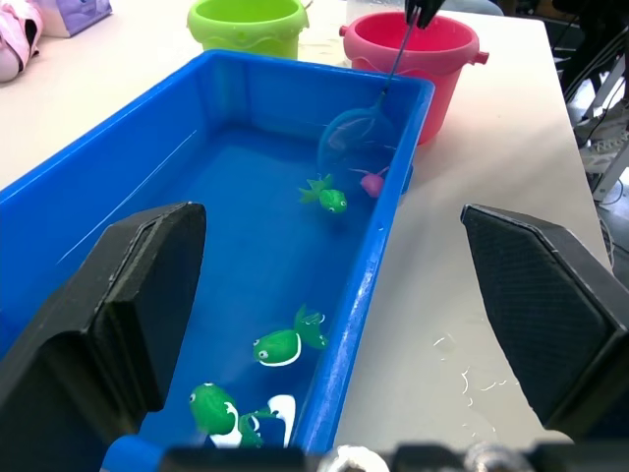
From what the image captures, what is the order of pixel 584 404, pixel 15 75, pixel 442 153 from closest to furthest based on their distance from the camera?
pixel 584 404
pixel 442 153
pixel 15 75

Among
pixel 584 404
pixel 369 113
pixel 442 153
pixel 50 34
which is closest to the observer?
pixel 584 404

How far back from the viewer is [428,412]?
0.601ft

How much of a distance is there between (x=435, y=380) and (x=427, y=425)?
24 millimetres

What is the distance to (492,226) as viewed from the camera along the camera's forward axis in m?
0.085

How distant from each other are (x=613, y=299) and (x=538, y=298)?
0.013 m

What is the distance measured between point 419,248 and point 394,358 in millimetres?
85

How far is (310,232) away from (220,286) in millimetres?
68

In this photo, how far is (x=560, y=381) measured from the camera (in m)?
0.064

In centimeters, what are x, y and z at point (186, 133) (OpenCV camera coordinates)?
(-10.1, -8.0, 30.2)

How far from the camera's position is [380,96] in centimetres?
28.1

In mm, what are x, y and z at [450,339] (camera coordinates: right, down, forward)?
(75, 57, 211)

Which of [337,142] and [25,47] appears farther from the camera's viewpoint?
[25,47]

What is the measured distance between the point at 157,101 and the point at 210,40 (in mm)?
111

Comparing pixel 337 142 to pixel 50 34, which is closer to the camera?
pixel 337 142

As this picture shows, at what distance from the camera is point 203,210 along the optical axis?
9.8 centimetres

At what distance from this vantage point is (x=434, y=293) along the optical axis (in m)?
0.232

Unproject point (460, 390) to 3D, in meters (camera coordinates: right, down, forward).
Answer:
(0.073, 0.078, 0.190)

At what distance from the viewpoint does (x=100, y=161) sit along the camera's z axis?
0.228 m

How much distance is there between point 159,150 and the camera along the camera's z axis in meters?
0.277

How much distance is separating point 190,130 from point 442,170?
21.2cm

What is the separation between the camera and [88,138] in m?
0.219

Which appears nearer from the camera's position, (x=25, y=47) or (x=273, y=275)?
(x=273, y=275)
